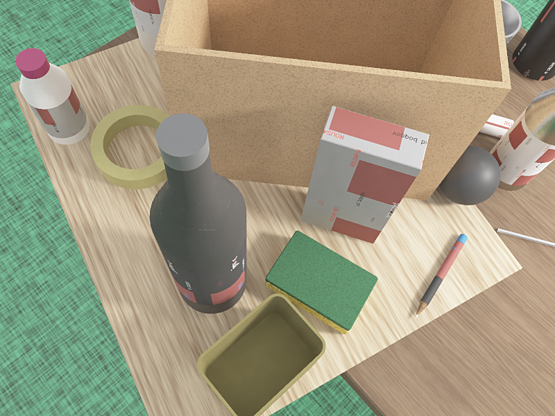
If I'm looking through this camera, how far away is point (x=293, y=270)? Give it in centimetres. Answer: Around 55.7 cm.
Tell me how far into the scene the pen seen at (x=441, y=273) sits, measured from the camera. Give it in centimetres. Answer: 58.4 cm, roughly.
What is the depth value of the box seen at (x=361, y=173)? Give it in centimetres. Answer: 47.4 cm.
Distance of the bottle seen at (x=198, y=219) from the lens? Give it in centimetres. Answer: 36.4 cm or so.
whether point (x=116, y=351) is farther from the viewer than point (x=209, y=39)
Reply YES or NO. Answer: YES
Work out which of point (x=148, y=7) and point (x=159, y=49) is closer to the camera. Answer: Looks like point (x=159, y=49).
